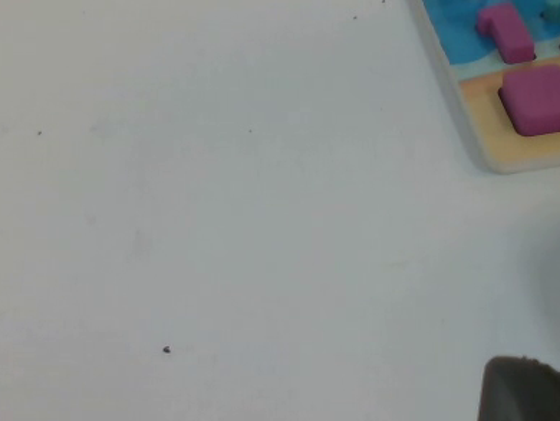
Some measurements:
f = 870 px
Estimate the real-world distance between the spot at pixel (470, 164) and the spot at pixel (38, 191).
Roughly 194 millimeters in a straight line.
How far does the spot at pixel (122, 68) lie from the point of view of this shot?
It's roughly 465 millimeters from the lens.
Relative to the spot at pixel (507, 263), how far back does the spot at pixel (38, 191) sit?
69 millimeters more distance.
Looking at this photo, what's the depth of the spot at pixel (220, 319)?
The depth is 330 millimeters.
